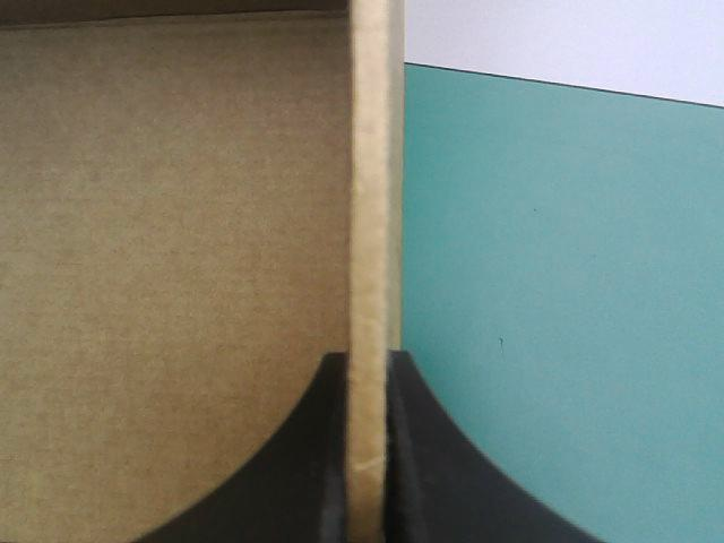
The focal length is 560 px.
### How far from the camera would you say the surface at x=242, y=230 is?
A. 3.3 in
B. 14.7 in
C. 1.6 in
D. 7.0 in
D

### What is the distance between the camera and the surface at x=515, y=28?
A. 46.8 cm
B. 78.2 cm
A

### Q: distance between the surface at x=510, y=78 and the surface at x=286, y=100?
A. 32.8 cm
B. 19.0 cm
A

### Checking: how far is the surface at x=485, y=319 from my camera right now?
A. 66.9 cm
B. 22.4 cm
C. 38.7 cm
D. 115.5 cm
C

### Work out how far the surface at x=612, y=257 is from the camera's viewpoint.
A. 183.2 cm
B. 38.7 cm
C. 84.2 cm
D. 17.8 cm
B

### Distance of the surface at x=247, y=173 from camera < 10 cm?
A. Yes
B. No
B

